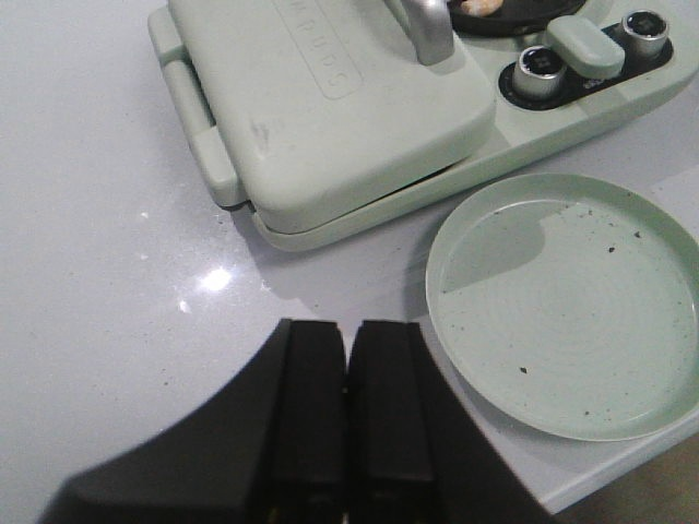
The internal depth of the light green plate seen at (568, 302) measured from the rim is 14 mm.
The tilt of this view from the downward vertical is 28 deg.
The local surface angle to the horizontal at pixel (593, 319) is 1 deg.
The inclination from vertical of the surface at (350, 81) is 83 deg.
